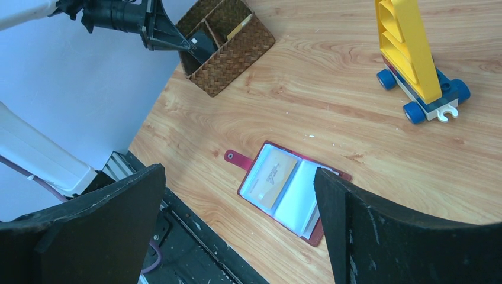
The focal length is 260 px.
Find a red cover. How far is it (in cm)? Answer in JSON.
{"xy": [234, 157], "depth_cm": 45.1}
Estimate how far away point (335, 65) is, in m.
0.42
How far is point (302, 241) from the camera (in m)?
0.34
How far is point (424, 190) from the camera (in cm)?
28.0
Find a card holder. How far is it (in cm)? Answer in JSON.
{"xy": [276, 187], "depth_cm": 38.0}
